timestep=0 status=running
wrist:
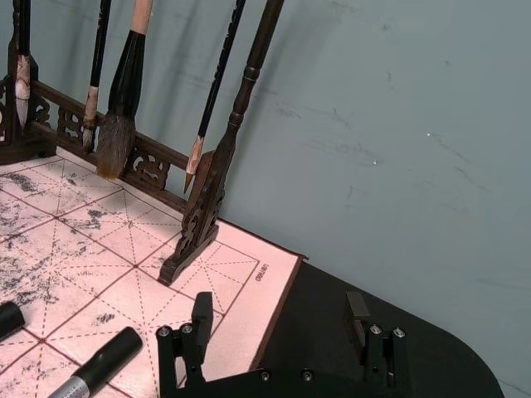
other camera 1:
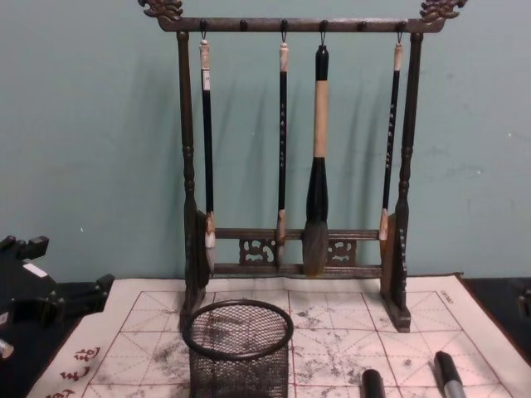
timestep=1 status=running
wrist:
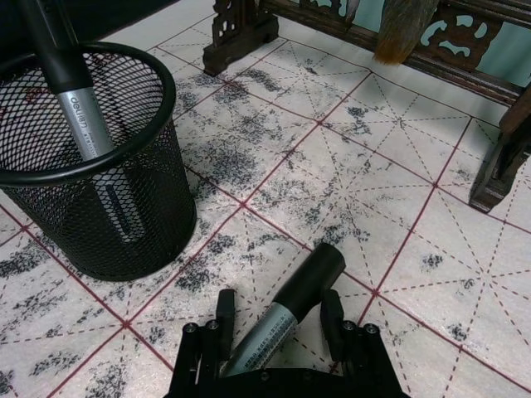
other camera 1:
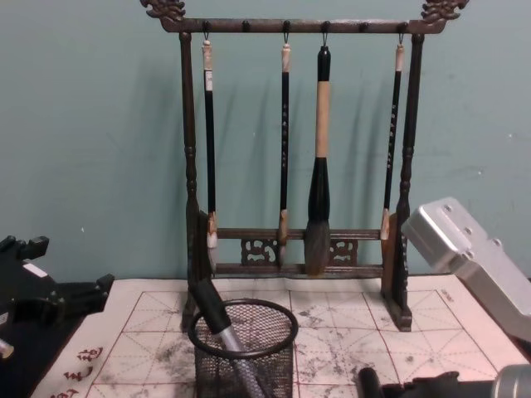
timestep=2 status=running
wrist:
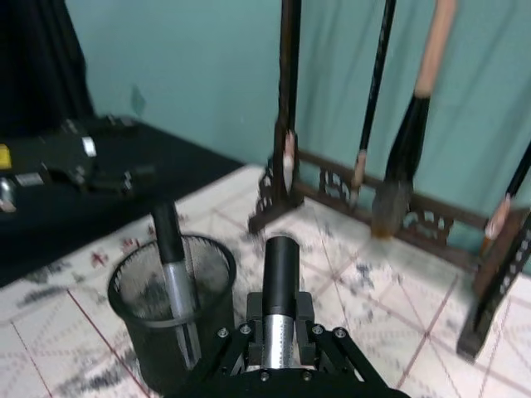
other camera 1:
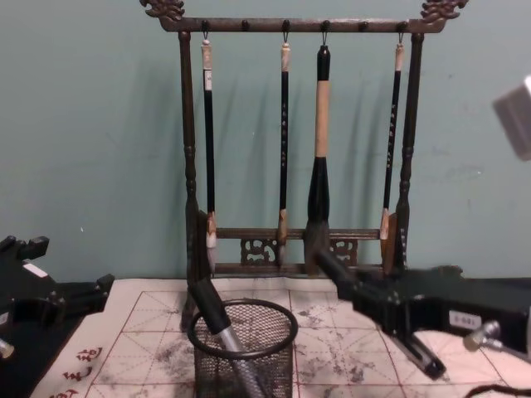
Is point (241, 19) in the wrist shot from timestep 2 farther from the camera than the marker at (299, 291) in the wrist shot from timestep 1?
Yes
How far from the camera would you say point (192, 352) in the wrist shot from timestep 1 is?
About 4.9 inches
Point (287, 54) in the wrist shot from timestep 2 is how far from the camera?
About 12.5 inches
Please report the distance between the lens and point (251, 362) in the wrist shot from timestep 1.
About 6.1 inches
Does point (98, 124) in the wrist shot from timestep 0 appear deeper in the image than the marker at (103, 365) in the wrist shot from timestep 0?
Yes
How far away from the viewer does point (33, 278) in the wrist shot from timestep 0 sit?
About 10.2 inches
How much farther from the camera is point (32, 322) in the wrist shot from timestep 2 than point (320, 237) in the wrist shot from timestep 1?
3.8 inches
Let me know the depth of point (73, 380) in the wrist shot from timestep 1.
About 6.1 inches
